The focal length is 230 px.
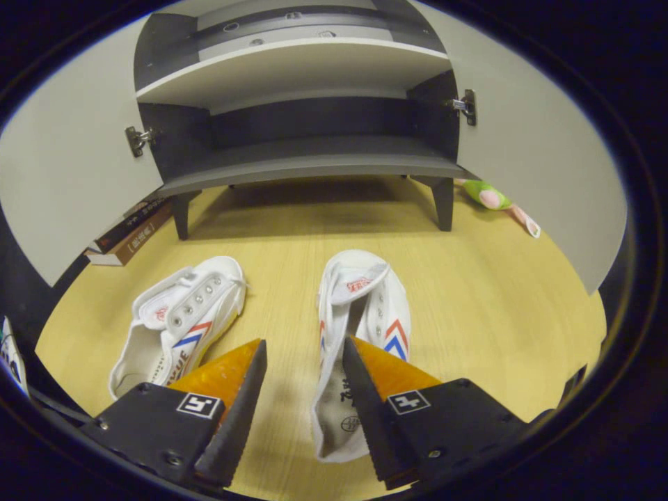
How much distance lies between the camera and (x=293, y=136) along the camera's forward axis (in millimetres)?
455

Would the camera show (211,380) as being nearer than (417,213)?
Yes

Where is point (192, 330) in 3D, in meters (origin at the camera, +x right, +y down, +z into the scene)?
(-0.116, 0.077, 0.147)

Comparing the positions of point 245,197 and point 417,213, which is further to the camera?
point 245,197

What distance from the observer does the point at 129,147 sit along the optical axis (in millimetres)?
175

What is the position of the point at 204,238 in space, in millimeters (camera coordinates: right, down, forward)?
(-224, -26, 341)

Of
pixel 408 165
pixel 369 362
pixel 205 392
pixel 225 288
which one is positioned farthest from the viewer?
pixel 408 165

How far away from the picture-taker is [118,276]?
0.261m

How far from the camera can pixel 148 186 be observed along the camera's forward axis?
23.1 cm

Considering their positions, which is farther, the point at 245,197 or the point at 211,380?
the point at 245,197

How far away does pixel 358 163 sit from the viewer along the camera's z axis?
0.811ft

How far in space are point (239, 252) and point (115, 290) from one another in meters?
0.252

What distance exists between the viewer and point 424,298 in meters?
0.236

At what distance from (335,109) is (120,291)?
60.1 cm

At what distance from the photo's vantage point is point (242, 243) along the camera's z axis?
12.87 inches

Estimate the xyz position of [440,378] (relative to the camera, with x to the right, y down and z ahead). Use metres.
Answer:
(0.107, 0.131, 0.158)

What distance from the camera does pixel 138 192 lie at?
211 millimetres

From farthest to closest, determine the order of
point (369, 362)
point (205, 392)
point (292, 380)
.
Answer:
point (292, 380)
point (369, 362)
point (205, 392)

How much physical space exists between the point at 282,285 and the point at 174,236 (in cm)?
27.9

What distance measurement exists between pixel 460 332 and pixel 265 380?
0.671 feet

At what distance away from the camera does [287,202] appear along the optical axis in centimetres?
42.2

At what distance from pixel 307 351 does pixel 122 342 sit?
252 millimetres

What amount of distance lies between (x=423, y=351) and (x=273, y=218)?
32.8 centimetres
